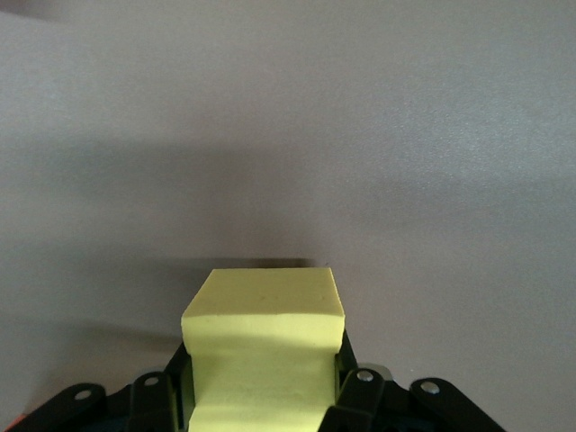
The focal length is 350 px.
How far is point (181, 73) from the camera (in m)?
0.190
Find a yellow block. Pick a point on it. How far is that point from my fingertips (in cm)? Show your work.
Where the fingertips would meet: pixel (267, 344), depth ≈ 16.4 cm
Yellow block: pixel (263, 328), depth ≈ 12.8 cm
Ahead = object depth − fingertip depth = 12.8 − 16.4 = -3.6 cm
Right of the fingertips ≈ 0.1 cm
Down from the fingertips ≈ -1.9 cm
Straight-line distance = √(ahead² + right² + down²) = √((-3.6)² + 0.1² + (-1.9)²) = 4.1 cm
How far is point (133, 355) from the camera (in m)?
0.222
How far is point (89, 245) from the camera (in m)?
0.211
